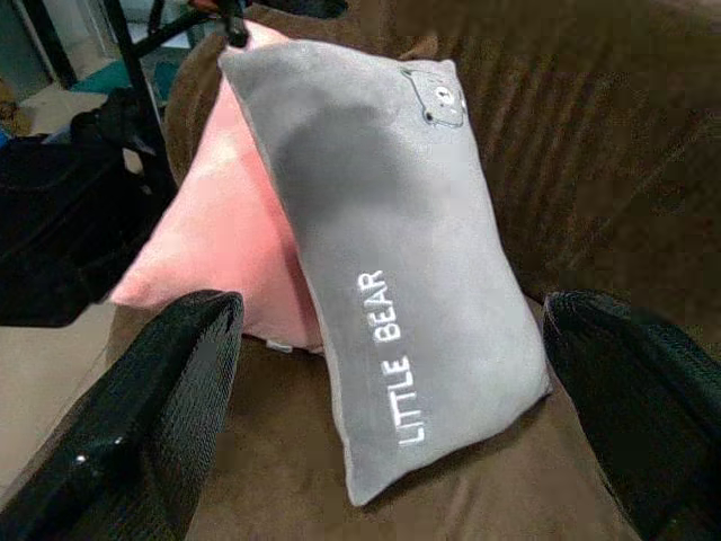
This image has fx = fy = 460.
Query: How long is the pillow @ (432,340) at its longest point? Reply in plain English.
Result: My estimate is 12.5 inches.
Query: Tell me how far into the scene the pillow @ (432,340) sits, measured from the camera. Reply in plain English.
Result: Maybe 13.0 inches.
